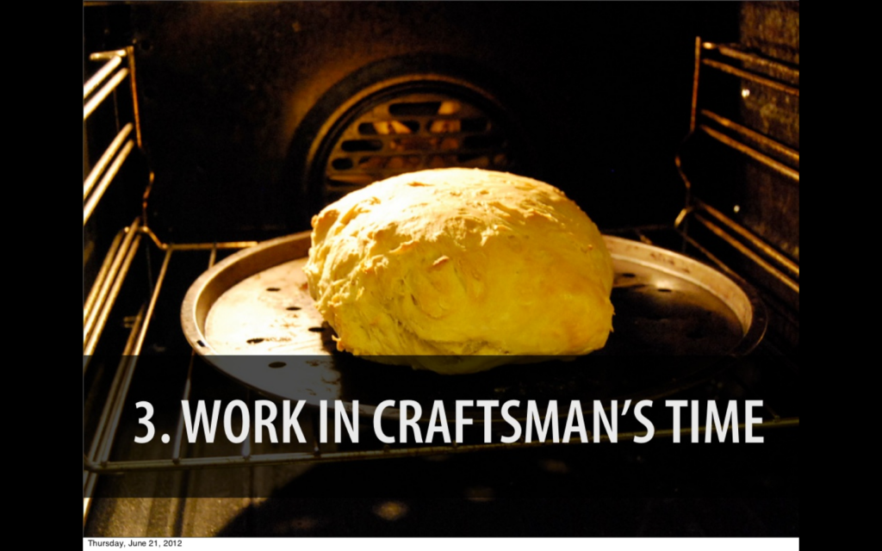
Operator: The baking tray @ (630, 364) is how far from the camera (centimeters)?
Robot: around 83.9 centimetres
Operator: Could you check if the oven fan cover @ (413, 133) is closer to the camera than 50 centimetres? Answer yes or no.
Robot: no
Operator: How far do you reckon the round loaf of bread @ (461, 271) is from the baking tray @ (630, 364) (centimeters)?
Robot: around 12.0 centimetres
Operator: Along the viewing direction, how far away is the round loaf of bread @ (461, 271) (centimeters)?
Robot: around 80.1 centimetres
Operator: Is the spot at pixel (231, 33) more distant from the camera than 53 centimetres? Answer yes or no.
Robot: yes
Operator: Checking: how far is the spot at pixel (625, 109) from my camera right now (centimeters)?
Robot: around 101.1 centimetres
Operator: Estimate how far from the lens the spot at pixel (601, 78) is. Answer in centimeters.
Robot: around 100.0 centimetres
Operator: Estimate the true distance between the spot at pixel (231, 33) and the oven fan cover @ (413, 133). Answer in centimeters.
Robot: around 14.2 centimetres
